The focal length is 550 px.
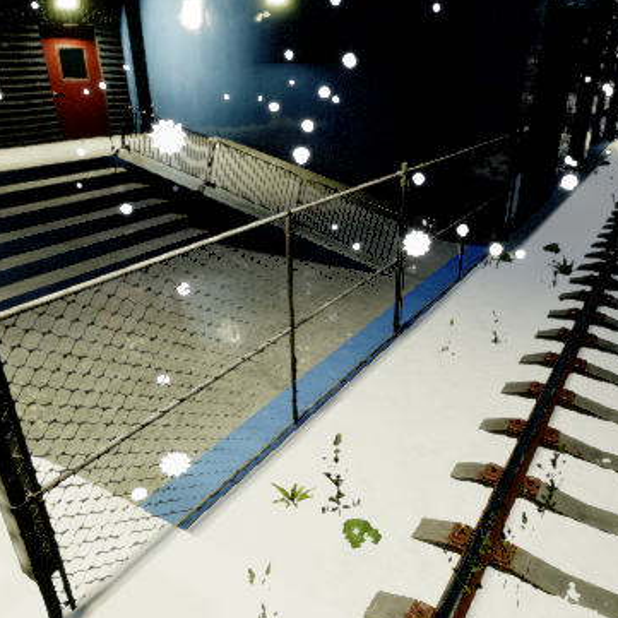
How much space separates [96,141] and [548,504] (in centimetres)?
1349

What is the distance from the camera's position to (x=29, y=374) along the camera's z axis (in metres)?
6.41

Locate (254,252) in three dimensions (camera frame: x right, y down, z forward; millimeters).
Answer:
(-1009, -1032, 10538)

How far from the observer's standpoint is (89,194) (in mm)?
10793

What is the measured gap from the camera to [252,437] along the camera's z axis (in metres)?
5.18

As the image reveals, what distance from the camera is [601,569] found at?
356 centimetres

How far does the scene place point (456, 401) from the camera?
5648mm

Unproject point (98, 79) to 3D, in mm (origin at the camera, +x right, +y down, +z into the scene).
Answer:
(-5247, -5710, 14447)

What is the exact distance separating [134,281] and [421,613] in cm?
730

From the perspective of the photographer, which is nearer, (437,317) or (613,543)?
(613,543)

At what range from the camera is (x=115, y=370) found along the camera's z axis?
6438 millimetres

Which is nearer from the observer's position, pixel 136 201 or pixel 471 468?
pixel 471 468

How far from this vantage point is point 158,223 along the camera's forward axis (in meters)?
10.7

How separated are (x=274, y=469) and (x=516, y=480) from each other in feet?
6.65

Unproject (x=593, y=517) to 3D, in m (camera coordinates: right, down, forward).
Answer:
(2.16, 1.60, 3.97)

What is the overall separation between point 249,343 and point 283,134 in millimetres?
8009

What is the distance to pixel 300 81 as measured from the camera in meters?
12.8

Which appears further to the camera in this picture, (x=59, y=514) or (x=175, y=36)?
(x=175, y=36)

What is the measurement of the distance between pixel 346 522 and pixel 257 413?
1834 mm

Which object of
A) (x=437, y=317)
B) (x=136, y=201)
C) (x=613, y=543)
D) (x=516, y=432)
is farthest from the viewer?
(x=136, y=201)

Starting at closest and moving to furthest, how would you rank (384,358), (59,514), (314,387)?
1. (59,514)
2. (314,387)
3. (384,358)

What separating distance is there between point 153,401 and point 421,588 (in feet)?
11.3

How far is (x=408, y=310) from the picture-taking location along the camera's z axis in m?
7.87
